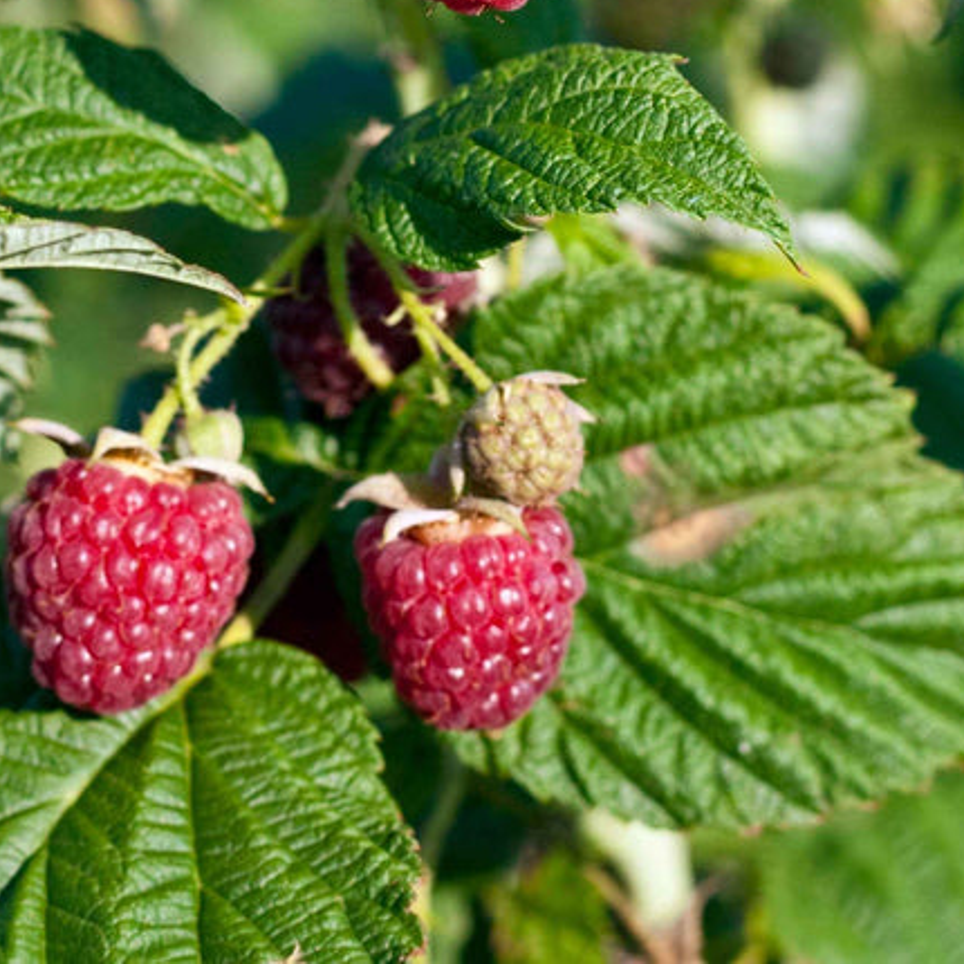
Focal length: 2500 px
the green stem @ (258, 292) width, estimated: 0.002 m.
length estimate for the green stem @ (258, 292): 0.035 m.
